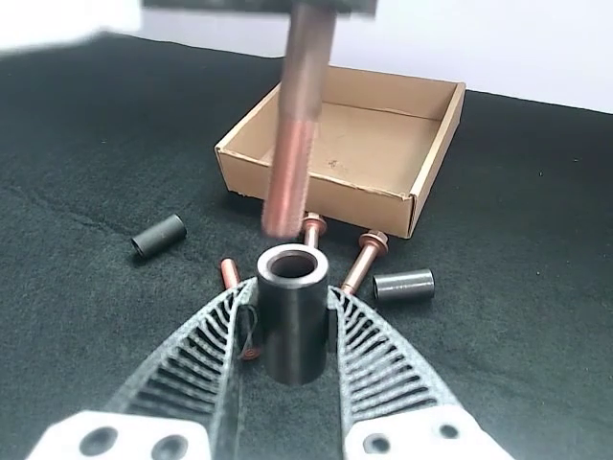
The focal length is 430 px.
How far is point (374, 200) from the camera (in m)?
0.294
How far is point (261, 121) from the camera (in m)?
0.383
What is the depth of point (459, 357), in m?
0.247
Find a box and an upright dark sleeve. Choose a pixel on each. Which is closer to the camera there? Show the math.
Box: pixel (335, 197), depth ~ 30.8 cm
Upright dark sleeve: pixel (292, 316), depth ~ 11.4 cm
Compare the depths: 11.4 < 30.8
Closer: upright dark sleeve
